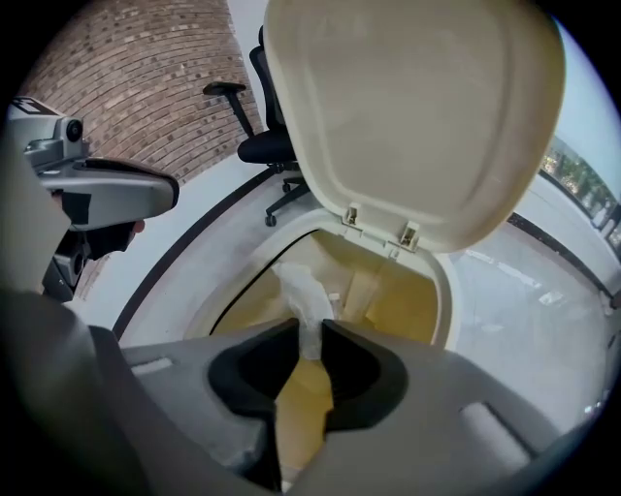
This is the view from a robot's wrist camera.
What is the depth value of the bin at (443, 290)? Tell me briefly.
The bin at (443, 290) sits about 113 mm away.

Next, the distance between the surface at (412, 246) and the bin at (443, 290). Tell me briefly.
They're about 55 mm apart.

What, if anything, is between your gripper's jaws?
A piece of thin, whitish, crumpled material that looks like tissue or plastic.

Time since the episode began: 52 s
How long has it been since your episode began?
52 seconds

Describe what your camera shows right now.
A gripper with black fingertips holds a whitish crumpled piece over a cream bin with its lid open, with a black office chair, a brick-patterned wall and another piece of grey robotic equipment nearby.

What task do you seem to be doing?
I seem to be dropping a piece of waste into an open bin.

